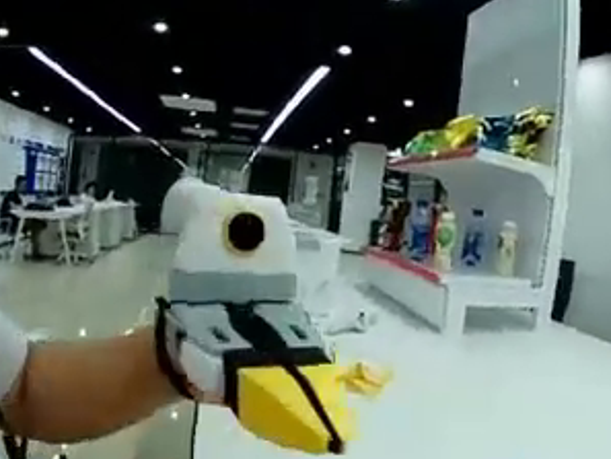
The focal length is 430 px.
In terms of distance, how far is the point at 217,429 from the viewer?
57.7 cm

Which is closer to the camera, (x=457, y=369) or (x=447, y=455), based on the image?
(x=447, y=455)

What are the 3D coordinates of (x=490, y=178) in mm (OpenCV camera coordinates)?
(585, -175, 1298)

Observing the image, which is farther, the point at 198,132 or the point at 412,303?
the point at 198,132

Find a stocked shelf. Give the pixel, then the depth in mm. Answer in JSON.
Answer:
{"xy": [468, 194], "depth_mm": 1521}

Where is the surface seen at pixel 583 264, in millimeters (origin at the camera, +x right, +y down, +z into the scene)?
(1832, 204, 2460)

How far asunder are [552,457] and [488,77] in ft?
4.938

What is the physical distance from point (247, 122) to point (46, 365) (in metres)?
6.322

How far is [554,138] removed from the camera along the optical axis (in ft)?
3.807

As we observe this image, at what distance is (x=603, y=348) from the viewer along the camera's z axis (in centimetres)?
100.3

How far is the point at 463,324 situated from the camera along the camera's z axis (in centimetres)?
125.0

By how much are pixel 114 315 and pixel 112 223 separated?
329.6cm

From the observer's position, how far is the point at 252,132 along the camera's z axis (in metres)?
6.347

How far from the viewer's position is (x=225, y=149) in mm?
6513

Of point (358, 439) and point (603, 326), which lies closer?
point (358, 439)

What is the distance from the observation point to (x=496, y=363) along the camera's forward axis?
0.904 m

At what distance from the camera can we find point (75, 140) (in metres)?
6.565

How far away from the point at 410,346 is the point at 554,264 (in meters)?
0.565
